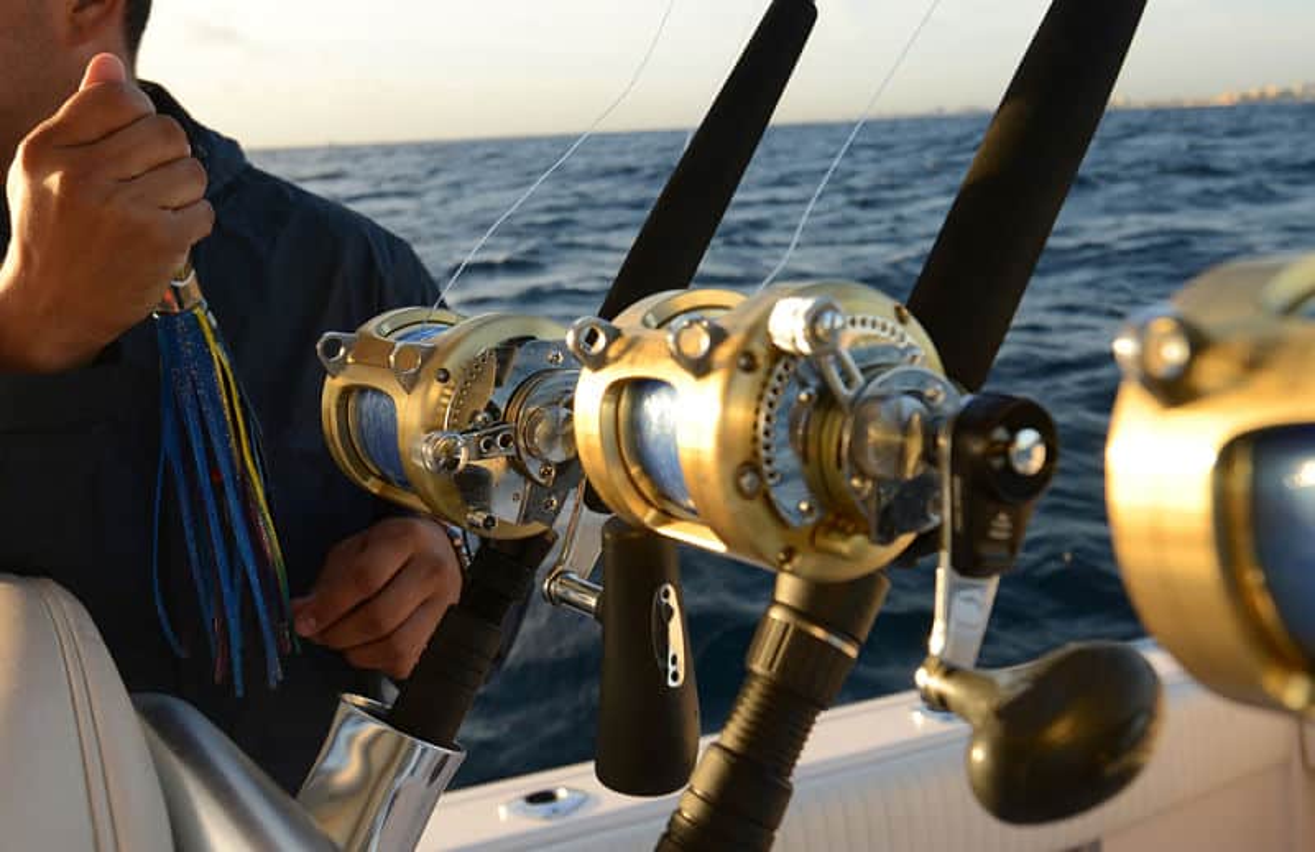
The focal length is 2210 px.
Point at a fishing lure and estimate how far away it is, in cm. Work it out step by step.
Position in the image: (217, 489)
Endpoints: (178, 272), (240, 693)
Size in the image = sqrt((240 - 178)^2 + (693 - 272)^2) = 426 px
Actual size ≈ 21.0 cm
Depth = focal length * actual size / size in the image = 2210 * 21.0 / 426 = 108.9 cm
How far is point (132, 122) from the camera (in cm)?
89.2
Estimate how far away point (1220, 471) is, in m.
0.523
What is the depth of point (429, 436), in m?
0.824
